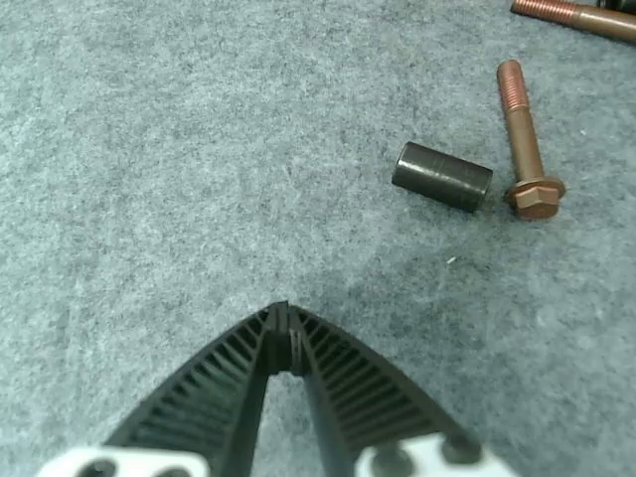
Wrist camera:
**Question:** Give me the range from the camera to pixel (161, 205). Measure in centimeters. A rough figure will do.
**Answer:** 19cm

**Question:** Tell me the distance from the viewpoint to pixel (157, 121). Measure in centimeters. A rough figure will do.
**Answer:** 21cm

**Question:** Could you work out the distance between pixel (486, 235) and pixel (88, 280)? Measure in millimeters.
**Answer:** 157mm

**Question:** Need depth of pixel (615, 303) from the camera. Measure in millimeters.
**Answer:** 161mm

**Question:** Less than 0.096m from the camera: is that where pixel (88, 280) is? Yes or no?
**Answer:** no

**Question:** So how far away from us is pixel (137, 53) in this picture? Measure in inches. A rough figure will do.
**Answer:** 9in

